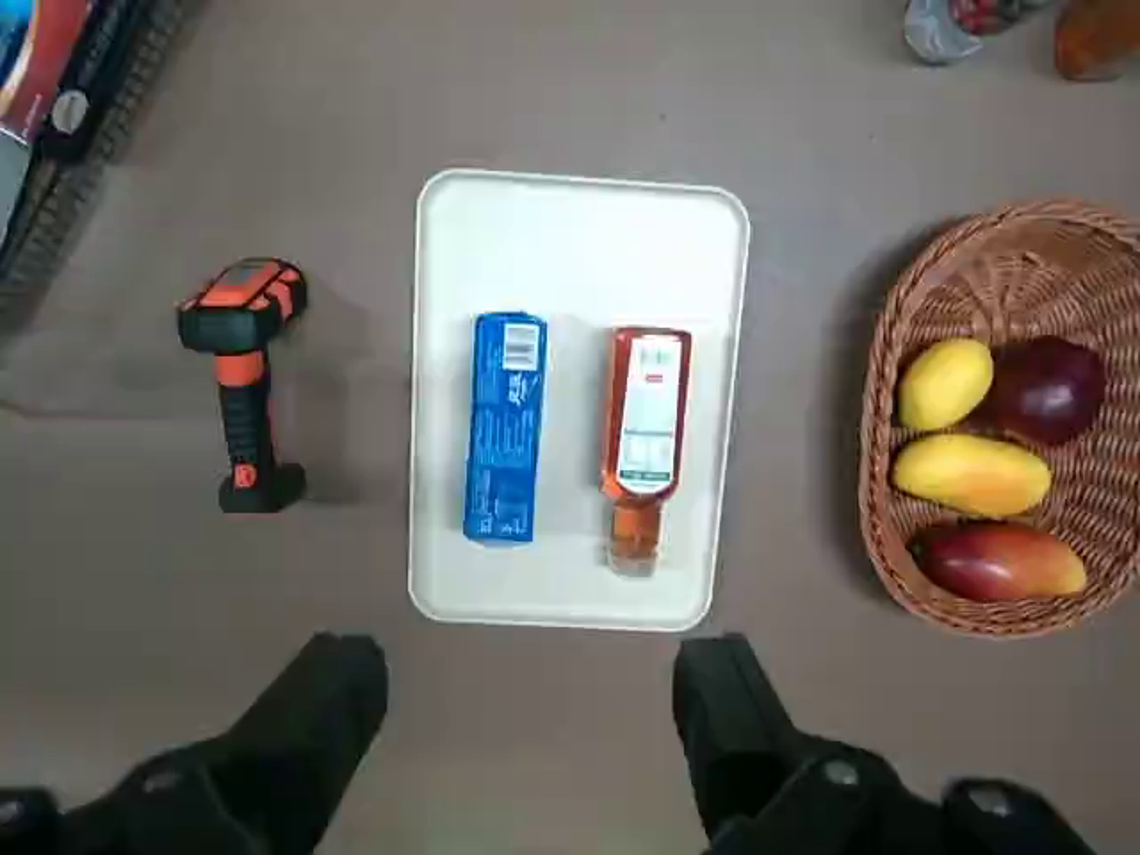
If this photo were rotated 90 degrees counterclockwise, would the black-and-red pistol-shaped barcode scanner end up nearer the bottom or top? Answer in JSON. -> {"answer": "bottom"}
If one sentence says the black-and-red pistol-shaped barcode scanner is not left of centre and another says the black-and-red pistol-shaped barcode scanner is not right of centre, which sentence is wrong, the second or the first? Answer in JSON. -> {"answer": "the first"}
